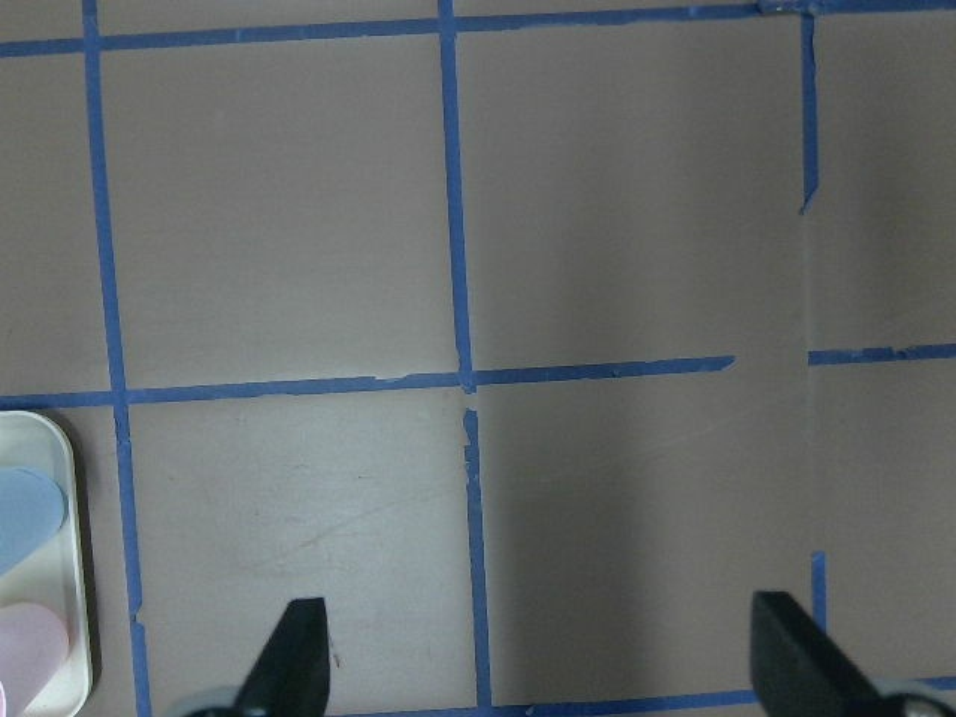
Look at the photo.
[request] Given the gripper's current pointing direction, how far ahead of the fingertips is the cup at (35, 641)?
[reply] Around 27.0 cm
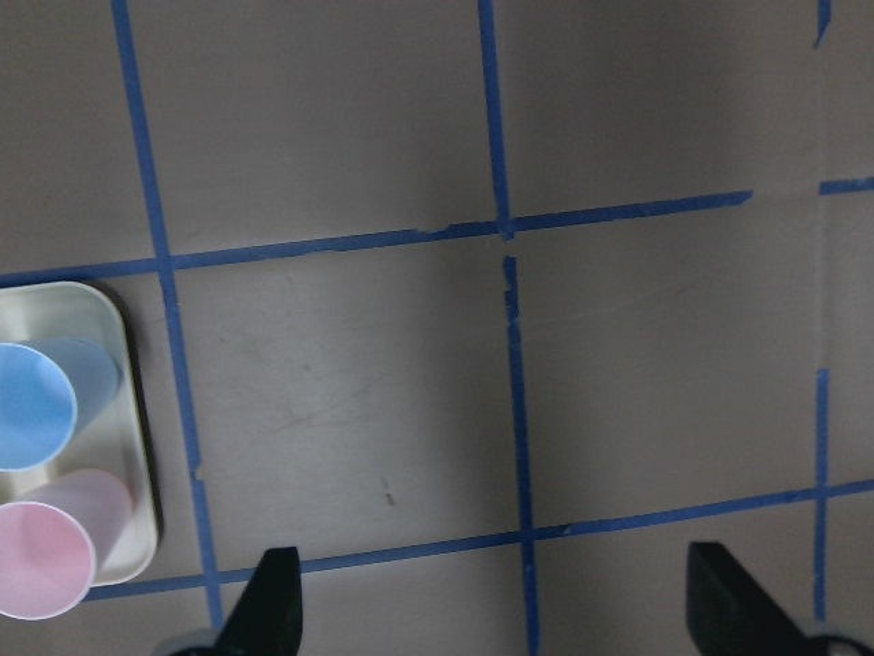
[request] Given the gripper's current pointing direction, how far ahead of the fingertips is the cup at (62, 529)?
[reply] Around 24.1 cm
